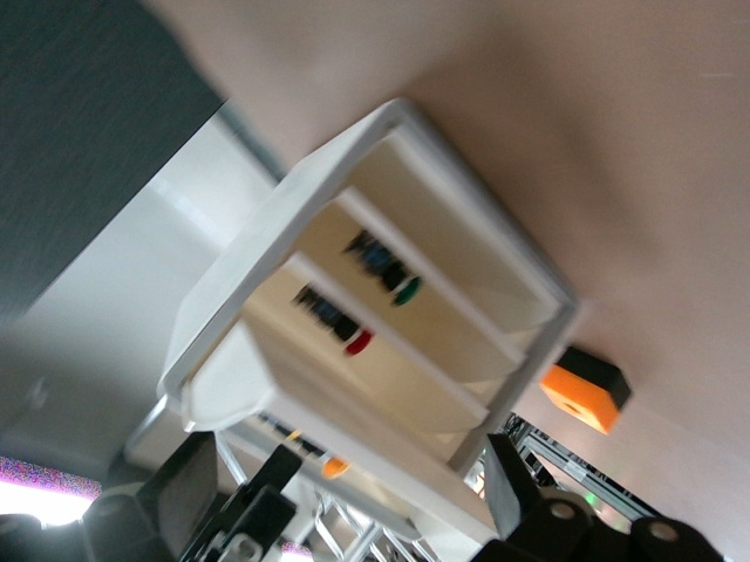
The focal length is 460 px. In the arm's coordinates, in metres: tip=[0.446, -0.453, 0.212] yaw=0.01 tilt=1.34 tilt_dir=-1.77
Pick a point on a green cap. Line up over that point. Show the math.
Green cap: at (404, 290)
Where the gripper would land: (663, 52)
Error right in the image ≈ -0.049 m
Error up in the image ≈ -0.257 m
Image right, in the arm's axes = (cos(yaw), sin(yaw)) = (cos(0.01), sin(0.01)) = (1.000, 0.010)
Image up, in the arm's axes = (-sin(yaw), cos(yaw)) = (-0.010, 1.000)
Move = error right × image right + error up × image up = -0.049 × (1.000, 0.010) + (-0.257) × (-0.010, 1.000) = (-0.046, -0.257) m
Goal = tip + move = (0.446, -0.453) + (-0.046, -0.257) = (0.400, -0.710) m
Distance to move = √((-0.046)² + (-0.257)²) = 0.261 m
Lined up already (within 0.02 m)? 0.261 ≥ 0.02, so no
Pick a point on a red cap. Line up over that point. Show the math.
Red cap: at (358, 342)
Where the gripper would land: (663, 52)
Error right in the image ≈ -0.052 m
Error up in the image ≈ -0.256 m
Image right, in the arm's axes = (cos(yaw), sin(yaw)) = (cos(0.01), sin(0.01)) = (1.000, 0.010)
Image up, in the arm's axes = (-sin(yaw), cos(yaw)) = (-0.010, 1.000)
Move = error right × image right + error up × image up = -0.052 × (1.000, 0.010) + (-0.256) × (-0.010, 1.000) = (-0.049, -0.257) m
Goal = tip + move = (0.446, -0.453) + (-0.049, -0.257) = (0.397, -0.710) m
Distance to move = √((-0.049)² + (-0.257)²) = 0.262 m
Lined up already (within 0.02 m)? 0.262 ≥ 0.02, so no
